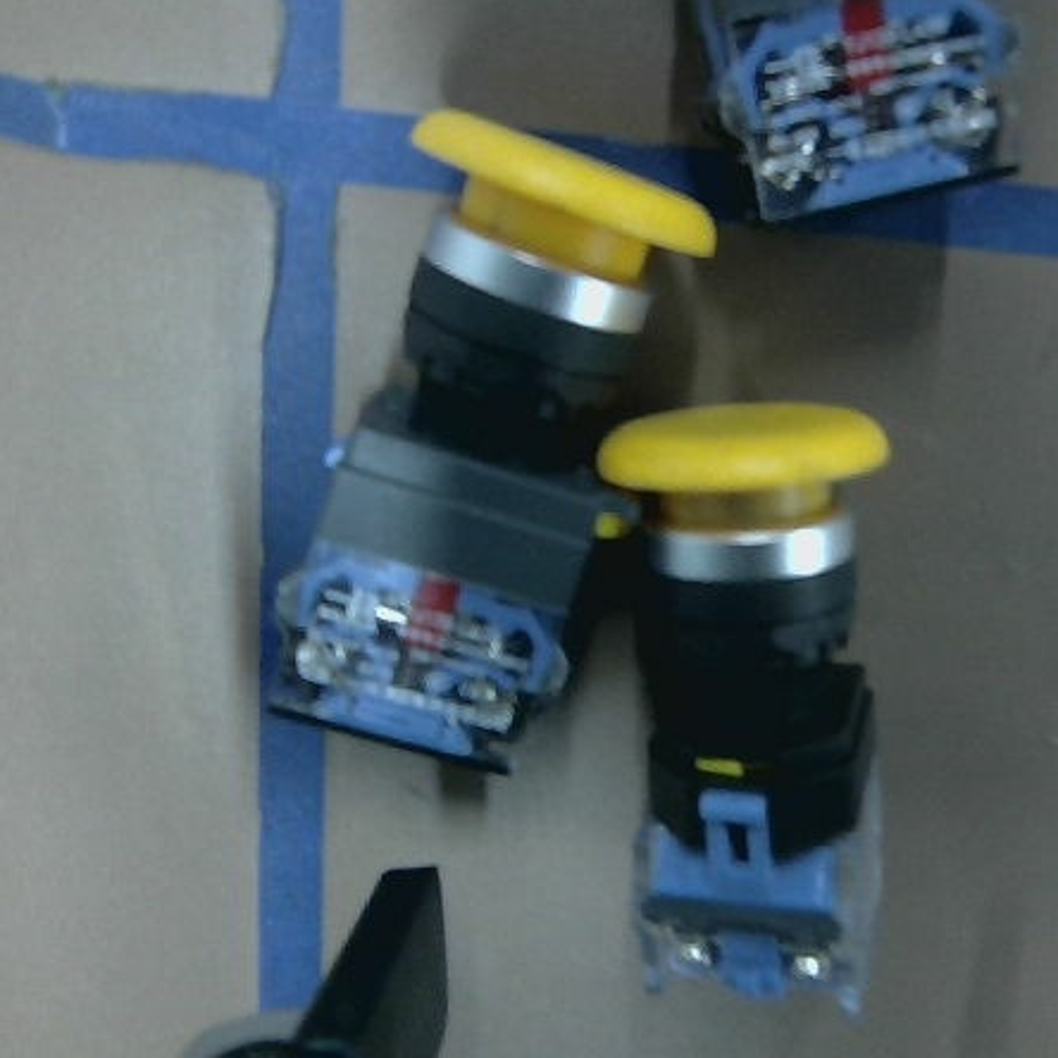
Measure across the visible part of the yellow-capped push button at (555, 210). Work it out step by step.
Physical size ≈ 1.2 cm
Opposite edges: (539, 253), (578, 153)
Size in the image = sqrt((578 - 539)^2 + (253 - 153)^2) = 107 px
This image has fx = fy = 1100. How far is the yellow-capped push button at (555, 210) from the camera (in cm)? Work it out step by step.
Distance = focal length * physical size / size in the image = 1100 * 1.2 / 107 = 12.3 cm
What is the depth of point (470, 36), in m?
0.152
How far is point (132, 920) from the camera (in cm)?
17.6
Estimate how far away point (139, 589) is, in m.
0.164
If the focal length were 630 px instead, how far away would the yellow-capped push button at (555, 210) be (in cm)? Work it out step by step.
Distance = focal length * physical size / size in the image = 630 * 1.2 / 107 = 7.1 cm
